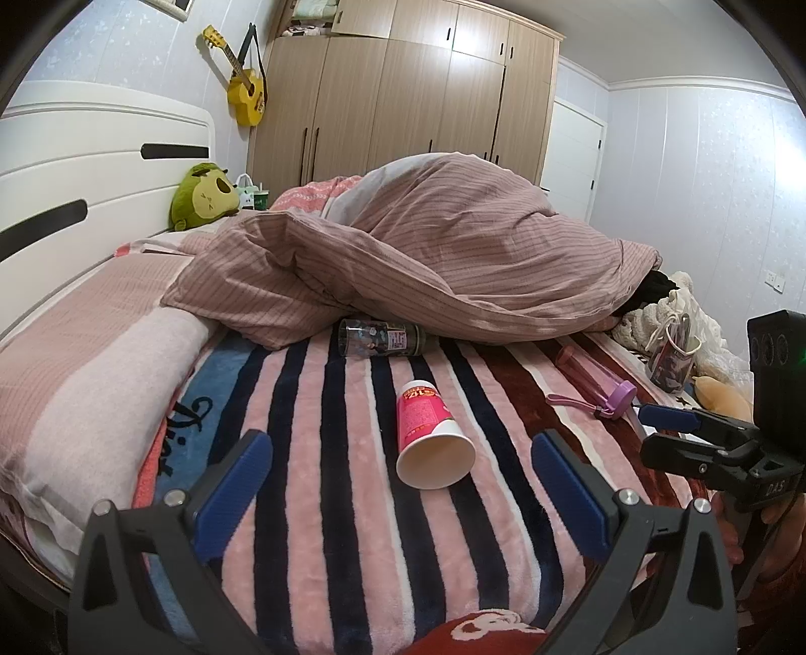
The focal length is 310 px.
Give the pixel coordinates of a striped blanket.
<313, 529>

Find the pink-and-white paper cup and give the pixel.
<428, 434>

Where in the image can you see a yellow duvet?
I can't spot any yellow duvet.

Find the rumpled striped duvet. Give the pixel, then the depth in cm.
<454, 241>, 57.4 centimeters

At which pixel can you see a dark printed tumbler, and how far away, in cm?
<383, 337>, 51.5 centimeters

